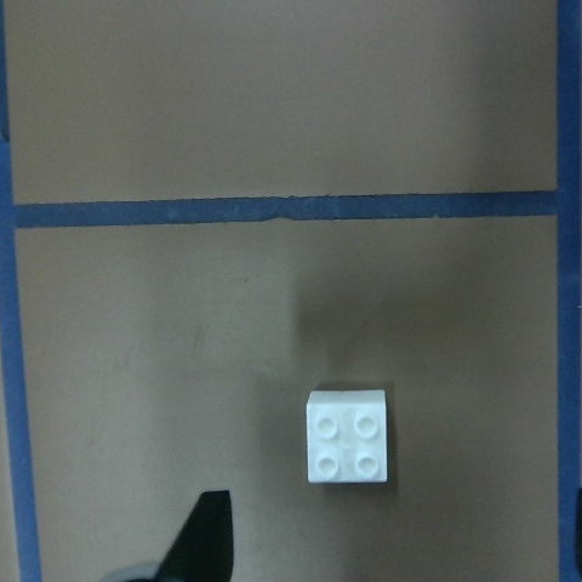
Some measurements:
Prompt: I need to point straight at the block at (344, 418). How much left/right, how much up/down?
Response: Left: 2.0 centimetres / up: 0.1 centimetres.

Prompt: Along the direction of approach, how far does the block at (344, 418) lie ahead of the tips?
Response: Around 6.2 centimetres.

